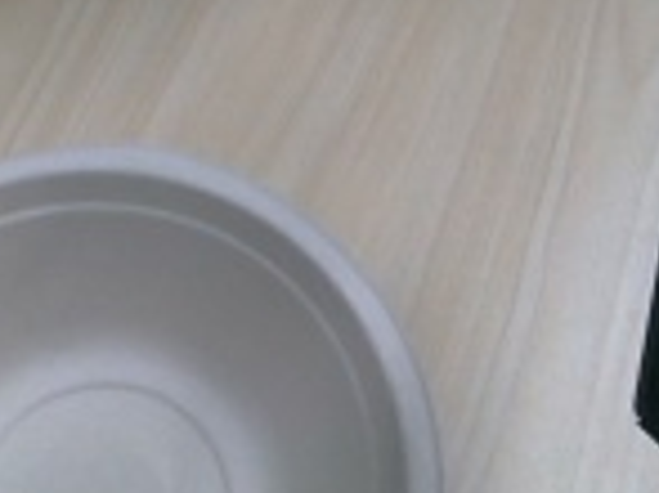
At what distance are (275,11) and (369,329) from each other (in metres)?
0.13

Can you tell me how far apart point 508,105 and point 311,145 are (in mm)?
55

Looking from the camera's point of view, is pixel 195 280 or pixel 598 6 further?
pixel 598 6

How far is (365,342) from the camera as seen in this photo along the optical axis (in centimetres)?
18.9

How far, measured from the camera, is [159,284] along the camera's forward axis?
21.4cm

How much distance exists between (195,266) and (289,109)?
7.3cm

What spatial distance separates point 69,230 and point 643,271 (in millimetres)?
140

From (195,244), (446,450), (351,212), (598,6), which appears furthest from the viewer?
(598,6)

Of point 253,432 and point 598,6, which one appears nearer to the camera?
point 253,432

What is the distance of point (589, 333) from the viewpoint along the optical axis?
9.52 inches

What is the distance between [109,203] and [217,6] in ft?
0.32

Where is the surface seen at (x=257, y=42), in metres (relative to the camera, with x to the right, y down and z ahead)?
(-0.021, -0.058, 0.275)

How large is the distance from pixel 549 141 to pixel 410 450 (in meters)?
0.12

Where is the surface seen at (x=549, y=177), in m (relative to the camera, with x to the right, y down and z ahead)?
(0.056, -0.018, 0.261)

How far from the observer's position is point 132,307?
219mm

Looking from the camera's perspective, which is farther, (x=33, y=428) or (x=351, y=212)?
(x=351, y=212)

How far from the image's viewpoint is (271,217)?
19.7 centimetres

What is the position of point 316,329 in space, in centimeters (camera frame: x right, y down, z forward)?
(-0.3, 1.6, 19.7)

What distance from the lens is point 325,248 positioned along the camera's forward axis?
19.6cm

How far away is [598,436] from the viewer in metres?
0.23

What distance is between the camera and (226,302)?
210 millimetres

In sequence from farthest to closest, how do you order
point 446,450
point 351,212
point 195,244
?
point 351,212 > point 446,450 > point 195,244

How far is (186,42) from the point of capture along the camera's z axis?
0.897 feet
